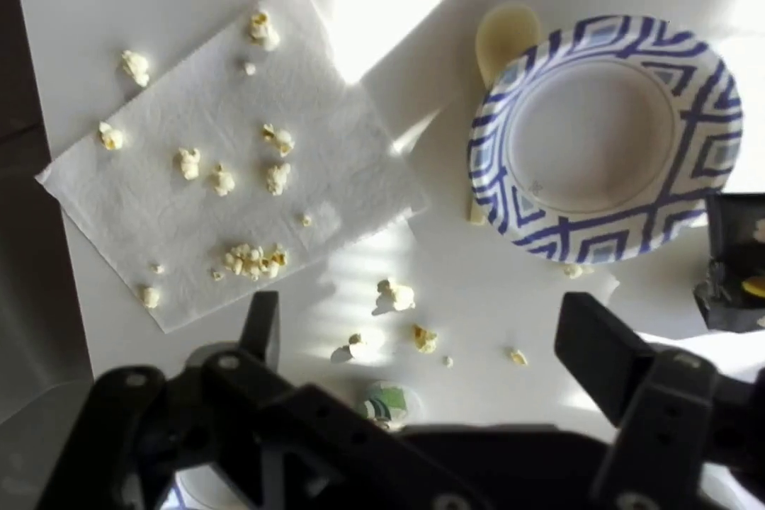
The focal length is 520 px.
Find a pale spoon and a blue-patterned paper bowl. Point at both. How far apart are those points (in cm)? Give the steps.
Pale spoon: at (505, 42), depth: about 32.1 cm
Blue-patterned paper bowl: at (712, 127), depth: about 30.3 cm
Difference across the image: about 12.8 cm
Depth difference = 32.1 - 30.3 = 1.8 cm
Distance = sqrt(difference across the image^2 + depth difference^2) = sqrt(12.8^2 + 1.8^2) = 12.9 cm
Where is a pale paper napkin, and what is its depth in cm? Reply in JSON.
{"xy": [344, 169], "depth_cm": 38.9}
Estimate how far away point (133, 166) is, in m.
0.43
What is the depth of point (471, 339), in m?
0.43
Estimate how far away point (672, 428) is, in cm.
8.7
